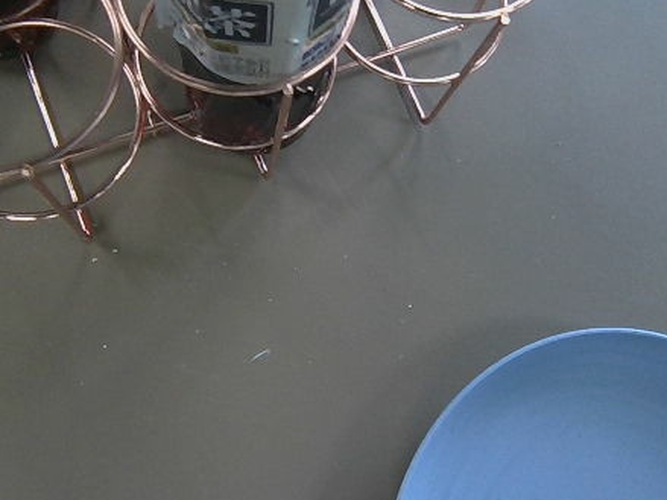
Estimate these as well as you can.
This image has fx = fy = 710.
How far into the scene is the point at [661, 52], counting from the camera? Approx. 401 millimetres.
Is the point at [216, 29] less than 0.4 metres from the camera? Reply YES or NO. YES.
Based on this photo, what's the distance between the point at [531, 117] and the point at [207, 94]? Approx. 186 millimetres.
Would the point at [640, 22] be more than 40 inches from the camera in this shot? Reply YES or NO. NO.
